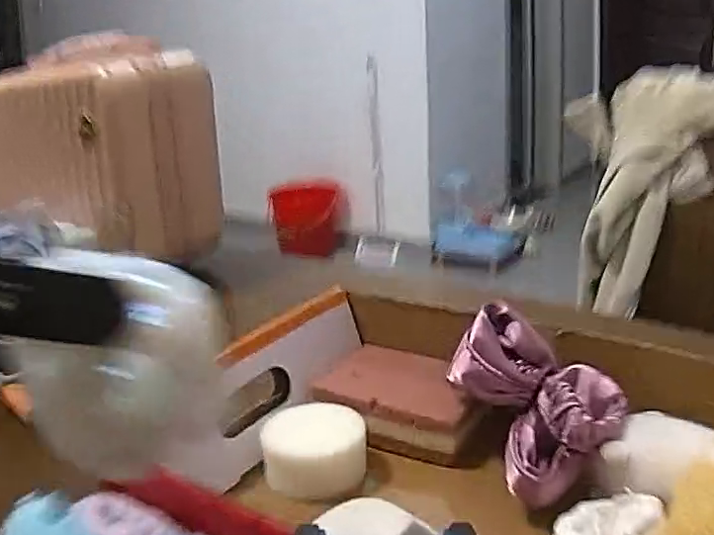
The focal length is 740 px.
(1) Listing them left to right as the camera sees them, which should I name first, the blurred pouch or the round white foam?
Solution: the blurred pouch
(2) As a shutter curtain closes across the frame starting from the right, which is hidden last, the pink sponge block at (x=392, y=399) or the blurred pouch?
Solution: the blurred pouch
